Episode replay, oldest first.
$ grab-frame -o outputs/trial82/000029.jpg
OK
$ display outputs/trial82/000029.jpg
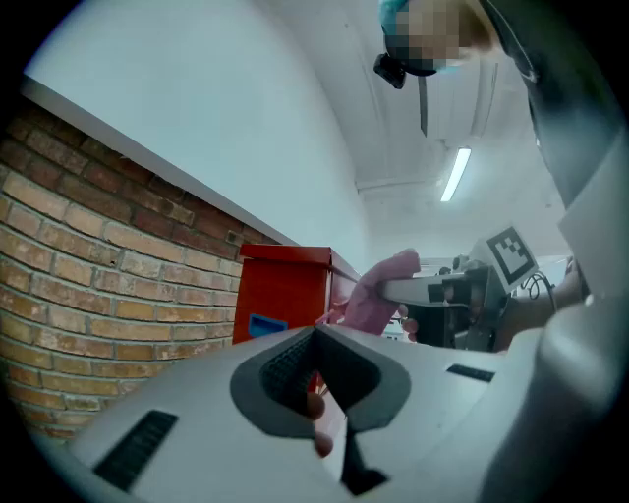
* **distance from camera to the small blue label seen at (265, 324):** 21.2 centimetres
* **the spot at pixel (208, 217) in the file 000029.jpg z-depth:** 43.5 centimetres
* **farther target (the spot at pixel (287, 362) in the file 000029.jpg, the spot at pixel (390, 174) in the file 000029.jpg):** the spot at pixel (390, 174) in the file 000029.jpg
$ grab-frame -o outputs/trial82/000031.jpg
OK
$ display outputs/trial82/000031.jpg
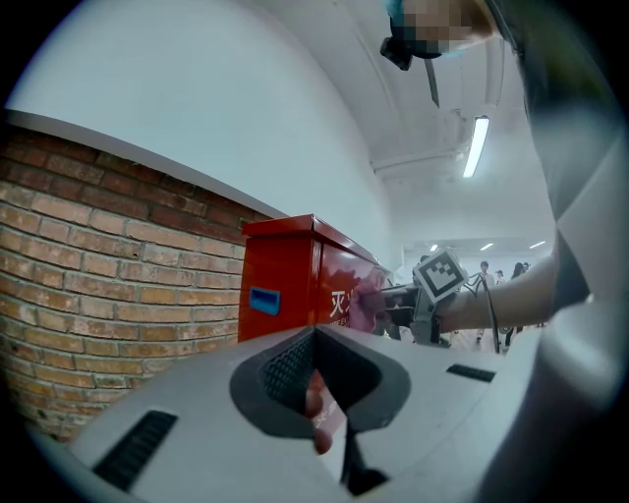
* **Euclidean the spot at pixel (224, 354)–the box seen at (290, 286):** 14.3 centimetres
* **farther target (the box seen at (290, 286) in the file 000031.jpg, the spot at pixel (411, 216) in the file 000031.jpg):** the spot at pixel (411, 216) in the file 000031.jpg
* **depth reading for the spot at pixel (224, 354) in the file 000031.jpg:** 6.5 centimetres
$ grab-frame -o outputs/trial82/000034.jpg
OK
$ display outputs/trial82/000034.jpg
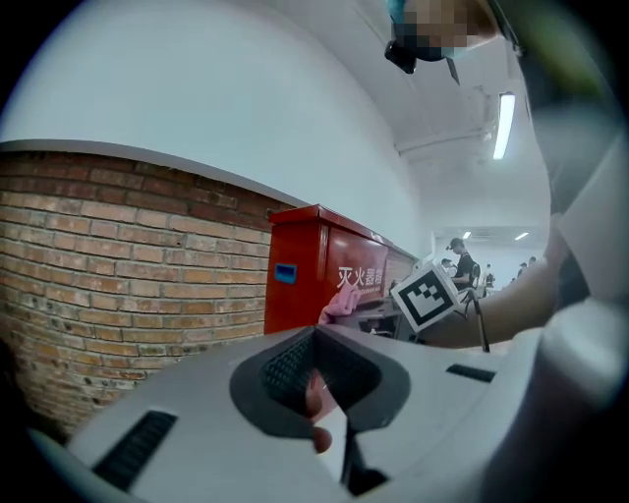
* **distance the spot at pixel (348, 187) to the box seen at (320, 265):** 74.9 centimetres
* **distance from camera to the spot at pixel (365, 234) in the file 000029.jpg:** 264.9 centimetres
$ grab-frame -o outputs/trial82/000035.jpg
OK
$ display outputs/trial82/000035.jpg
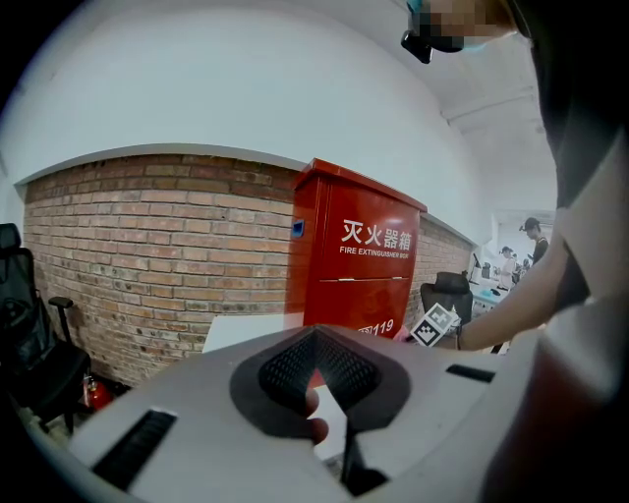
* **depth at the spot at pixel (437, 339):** 25.4 centimetres
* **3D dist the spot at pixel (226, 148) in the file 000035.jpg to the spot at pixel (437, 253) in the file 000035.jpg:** 184.2 centimetres
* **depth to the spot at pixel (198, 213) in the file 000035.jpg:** 51.5 centimetres
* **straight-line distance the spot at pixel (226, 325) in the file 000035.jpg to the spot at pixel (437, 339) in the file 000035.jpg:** 71.0 centimetres
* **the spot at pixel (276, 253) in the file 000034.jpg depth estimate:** 34.4 centimetres
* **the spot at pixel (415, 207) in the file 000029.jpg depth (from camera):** 281.5 centimetres
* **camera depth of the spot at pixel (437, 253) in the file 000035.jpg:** 127.2 centimetres
